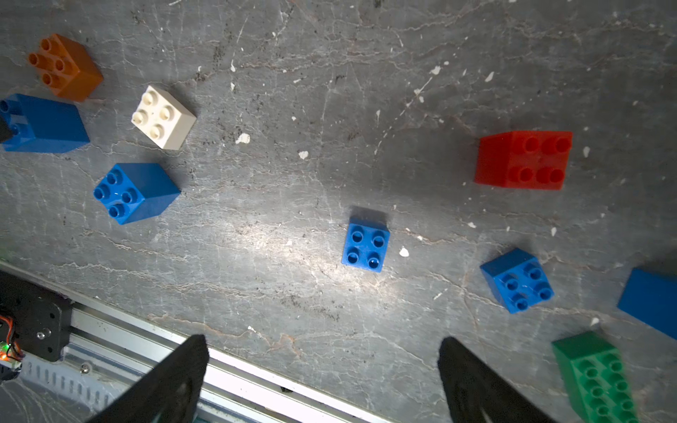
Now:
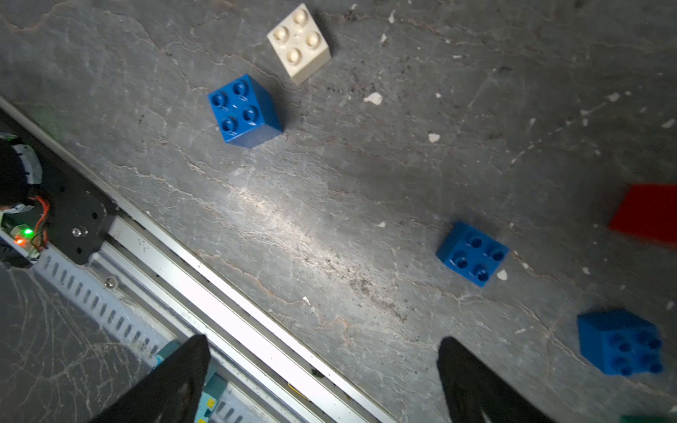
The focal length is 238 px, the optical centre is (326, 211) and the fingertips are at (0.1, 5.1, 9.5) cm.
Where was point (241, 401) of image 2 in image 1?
out of view
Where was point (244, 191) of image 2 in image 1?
[167, 252]
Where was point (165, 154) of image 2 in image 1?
[94, 243]
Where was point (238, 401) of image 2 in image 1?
out of view
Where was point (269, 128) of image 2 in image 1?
[155, 198]
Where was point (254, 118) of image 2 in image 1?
[134, 198]
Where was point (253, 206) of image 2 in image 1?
[179, 263]
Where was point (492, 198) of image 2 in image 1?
[370, 189]
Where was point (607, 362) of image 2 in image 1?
[507, 302]
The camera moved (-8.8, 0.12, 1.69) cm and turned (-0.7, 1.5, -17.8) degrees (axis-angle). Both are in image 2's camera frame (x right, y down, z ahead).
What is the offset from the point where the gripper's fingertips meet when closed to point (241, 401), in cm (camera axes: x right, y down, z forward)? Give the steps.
In image 1: out of view, so can't triangulate
Depth ≈ 23.2 cm
Right of the camera ≈ -8.3 cm
Down from the camera ≈ 17.3 cm
Offset = (right, down, depth) - fingertips = (-8.3, 17.3, 23.2) - (0.1, 5.1, 9.5) = (-8.4, 12.2, 13.7) cm
Would the fingertips close on that exact spot? no
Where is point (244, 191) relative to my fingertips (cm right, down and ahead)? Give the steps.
In image 1: (167, 252)
Lens distortion: small
Corrected for the turn = (167, 252) rotated by (0.7, -1.5, 17.8) degrees = (153, 197)
Parallax in x = 153 - 244 = -91 px
Pixels from centre = 153 - 326 = -173 px
Depth = (focal length × move right - pixels from centre × move ahead) / parallax = (238 × (-8.8) - (-173) × 1.69) / (-91) = (-2094.4 - (-292.37)) / (-91) = -1802.03 / (-91) = 19.8 cm
Right of the camera = (x - centre x) × depth / focal length = (244 - 326) × 19.8 / 238 = -6.8 cm
Down from the camera = (y - centre y) × depth / focal length = (191 - 211) × 19.8 / 238 = -1.7 cm
Offset = (right, down, depth) - fingertips = (-6.8, -1.7, 19.8) - (0.1, 5.1, 9.5) = (-6.9, -6.8, 10.3) cm
Would the fingertips close on that exact spot? no
